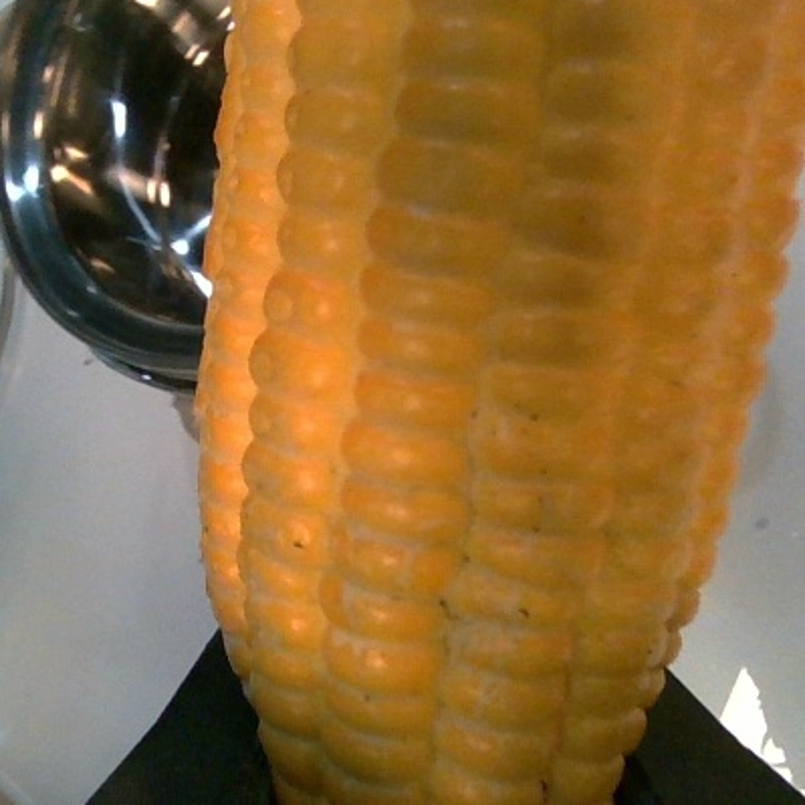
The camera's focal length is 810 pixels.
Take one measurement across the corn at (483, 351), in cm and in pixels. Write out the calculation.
Actual size ≈ 4.7 cm
Endpoints: (206, 319), (759, 384)
Size in pixels = √((759 − 206)² + (384 − 319)²) = 557 px
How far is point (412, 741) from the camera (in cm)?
6.3
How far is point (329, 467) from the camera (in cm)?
6.2
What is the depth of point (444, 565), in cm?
6.0
